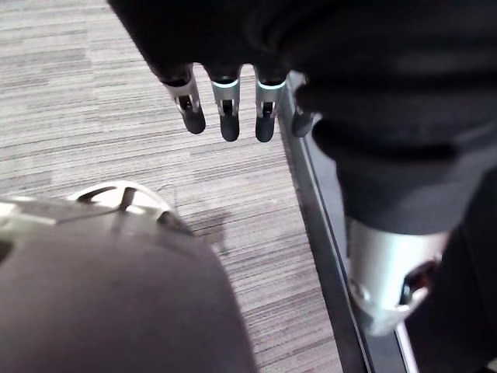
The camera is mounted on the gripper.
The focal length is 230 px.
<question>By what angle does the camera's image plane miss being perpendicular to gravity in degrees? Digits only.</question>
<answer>14</answer>
